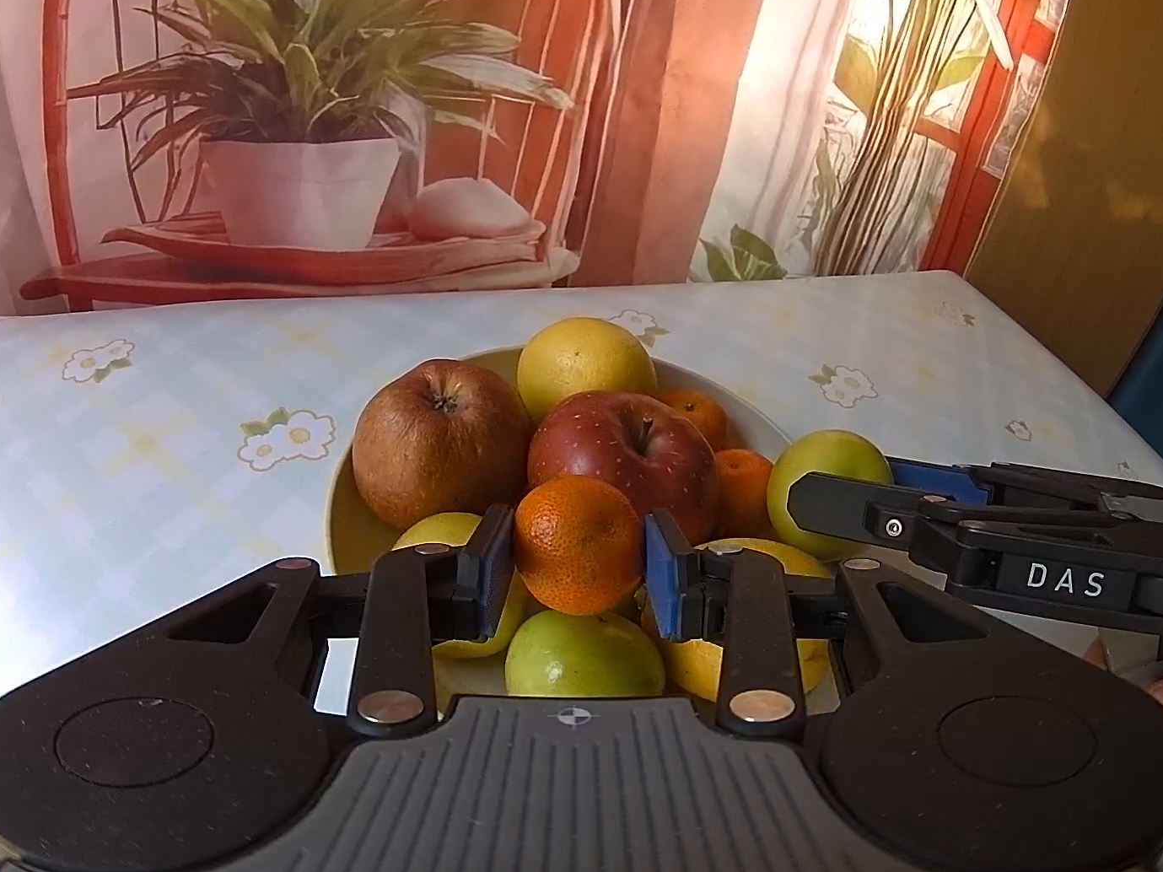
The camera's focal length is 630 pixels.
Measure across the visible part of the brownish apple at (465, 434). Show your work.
Real size: about 6.4 cm
Edge pixels: (352, 457), (533, 422)
Size in the image = sqrt((533 - 352)^2 + (457 - 422)^2) = 184 px
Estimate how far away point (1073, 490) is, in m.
0.17
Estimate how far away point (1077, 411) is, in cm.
37.6
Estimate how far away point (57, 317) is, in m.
0.30
